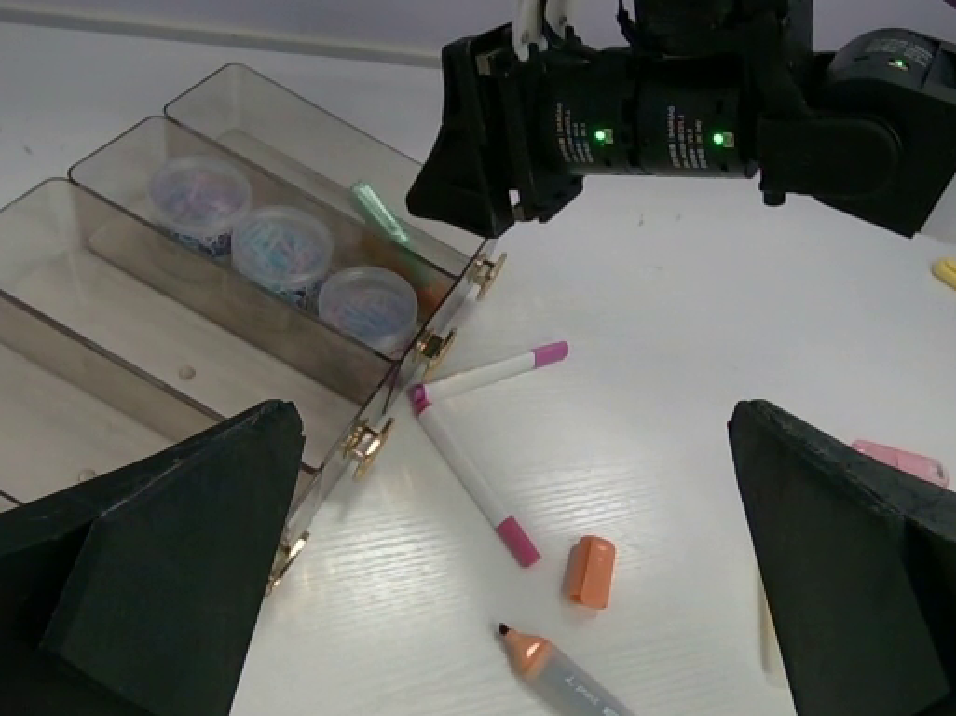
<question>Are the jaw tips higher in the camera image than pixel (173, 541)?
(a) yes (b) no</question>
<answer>(a)</answer>
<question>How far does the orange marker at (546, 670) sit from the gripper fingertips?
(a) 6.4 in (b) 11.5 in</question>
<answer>(b)</answer>
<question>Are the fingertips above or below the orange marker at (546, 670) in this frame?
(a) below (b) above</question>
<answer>(b)</answer>
